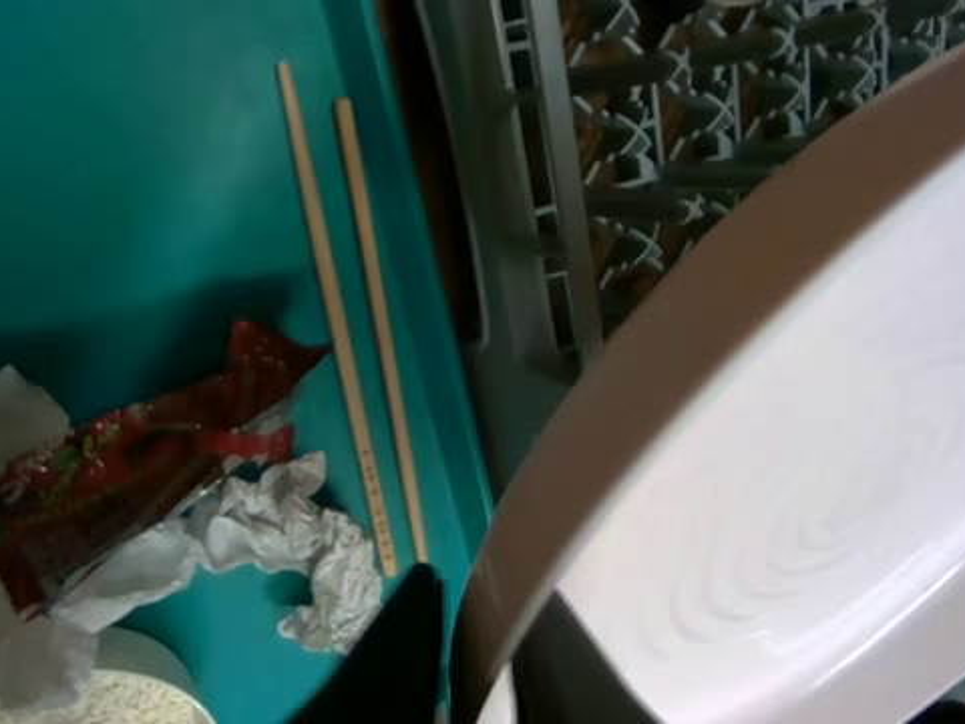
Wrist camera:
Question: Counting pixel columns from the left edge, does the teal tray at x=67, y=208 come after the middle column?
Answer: No.

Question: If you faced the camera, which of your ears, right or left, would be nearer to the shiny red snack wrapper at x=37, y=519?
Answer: Right.

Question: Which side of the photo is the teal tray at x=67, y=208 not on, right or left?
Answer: Right.

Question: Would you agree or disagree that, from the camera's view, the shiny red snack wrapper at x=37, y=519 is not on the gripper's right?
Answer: Agree.

